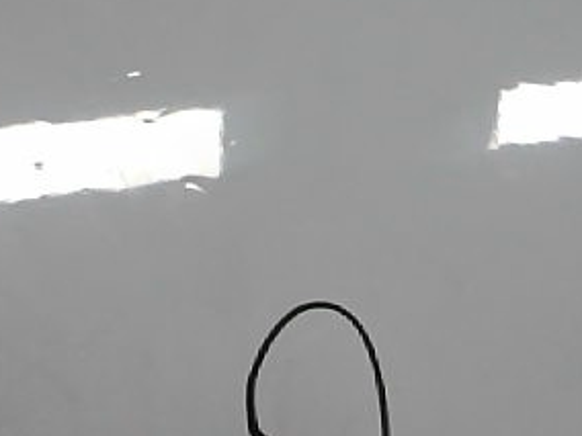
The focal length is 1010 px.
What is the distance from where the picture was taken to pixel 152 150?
0.350 m

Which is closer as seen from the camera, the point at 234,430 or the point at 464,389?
the point at 234,430

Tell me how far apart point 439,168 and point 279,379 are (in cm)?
12.7

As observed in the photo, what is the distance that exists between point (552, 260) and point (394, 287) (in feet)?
0.275

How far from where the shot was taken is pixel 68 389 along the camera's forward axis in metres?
0.296

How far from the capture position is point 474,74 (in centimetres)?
44.8

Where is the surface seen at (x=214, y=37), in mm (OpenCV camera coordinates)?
(-30, -69, 388)

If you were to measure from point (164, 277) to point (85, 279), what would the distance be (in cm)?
2.7

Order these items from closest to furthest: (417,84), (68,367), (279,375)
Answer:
(68,367), (279,375), (417,84)

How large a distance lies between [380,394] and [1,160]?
149mm

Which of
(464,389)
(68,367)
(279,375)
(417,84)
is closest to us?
(68,367)

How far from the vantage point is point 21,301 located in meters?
0.302

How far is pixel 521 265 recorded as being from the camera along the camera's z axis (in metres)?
0.410

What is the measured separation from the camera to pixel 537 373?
388 millimetres

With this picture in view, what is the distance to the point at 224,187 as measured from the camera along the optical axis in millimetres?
358

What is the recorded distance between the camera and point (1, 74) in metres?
0.337

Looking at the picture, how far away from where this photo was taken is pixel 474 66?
450mm

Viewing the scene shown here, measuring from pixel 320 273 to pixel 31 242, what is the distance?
0.103 m

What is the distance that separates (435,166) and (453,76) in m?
0.051

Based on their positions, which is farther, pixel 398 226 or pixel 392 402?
pixel 398 226

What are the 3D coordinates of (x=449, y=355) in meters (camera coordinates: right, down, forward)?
(0.058, 0.050, 0.371)

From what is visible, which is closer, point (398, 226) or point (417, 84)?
point (398, 226)

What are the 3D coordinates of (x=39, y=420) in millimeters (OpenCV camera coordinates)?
(-72, 58, 288)
